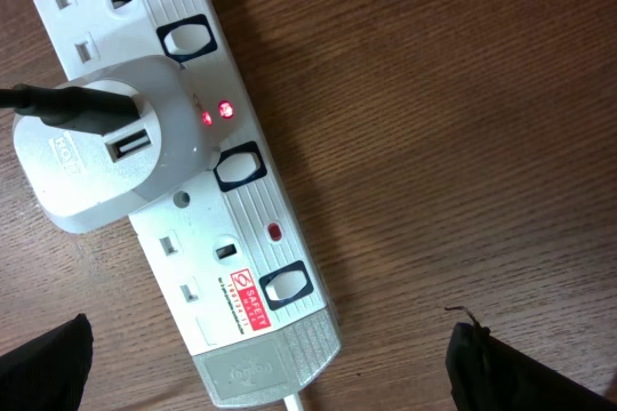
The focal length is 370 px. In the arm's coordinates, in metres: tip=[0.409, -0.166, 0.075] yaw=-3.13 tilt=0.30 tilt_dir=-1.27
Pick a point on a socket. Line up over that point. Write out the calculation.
Socket: pixel (250, 274)
Going straight down, the gripper lands at: (284, 265)
Error right in the picture ≈ -0.013 m
Error up in the picture ≈ -0.004 m
Picture right, in the arm's axes = (cos(yaw), sin(yaw)) = (cos(-3.13), sin(-3.13)) = (-1.000, -0.012)
Picture up, in the arm's axes = (-sin(yaw), cos(yaw)) = (0.012, -1.000)
Move = error right · picture right + error up · picture up = -0.013 · (-1.000, -0.012) + (-0.004) · (0.012, -1.000) = (0.013, 0.004) m
New position = tip + move = (0.409, -0.166) + (0.013, 0.004) = (0.422, -0.162) m
Distance to move = √(0.013² + 0.004²) = 0.014 m
Lined up before the move (within 0.02 m)? 0.014 < 0.02, so yes
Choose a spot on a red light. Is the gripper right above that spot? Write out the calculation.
Red light: pixel (223, 111)
Going straight down, the gripper lands at: (284, 265)
Error right in the picture ≈ -0.025 m
Error up in the picture ≈ 0.064 m
Picture right, in the arm's axes = (cos(yaw), sin(yaw)) = (cos(-3.13), sin(-3.13)) = (-1.000, -0.012)
Picture up, in the arm's axes = (-sin(yaw), cos(yaw)) = (0.012, -1.000)
Move = error right · picture right + error up · picture up = -0.025 · (-1.000, -0.012) + 0.064 · (0.012, -1.000) = (0.026, -0.064) m
New position = tip + move = (0.409, -0.166) + (0.026, -0.064) = (0.435, -0.230) m
Distance to move = √(0.026² + (-0.064)²) = 0.069 m
Lined up (within 0.02 m)? 0.069 ≥ 0.02, so no
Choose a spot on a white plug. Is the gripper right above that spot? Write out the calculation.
White plug: pixel (96, 148)
Going straight down, the gripper lands at: (284, 265)
Error right in the picture ≈ -0.059 m
Error up in the picture ≈ 0.049 m
Picture right, in the arm's axes = (cos(yaw), sin(yaw)) = (cos(-3.13), sin(-3.13)) = (-1.000, -0.012)
Picture up, in the arm's axes = (-sin(yaw), cos(yaw)) = (0.012, -1.000)
Move = error right · picture right + error up · picture up = -0.059 · (-1.000, -0.012) + 0.049 · (0.012, -1.000) = (0.060, -0.048) m
New position = tip + move = (0.409, -0.166) + (0.060, -0.048) = (0.469, -0.214) m
Distance to move = √(0.060² + (-0.048)²) = 0.077 m
Lined up (within 0.02 m)? 0.077 ≥ 0.02, so no
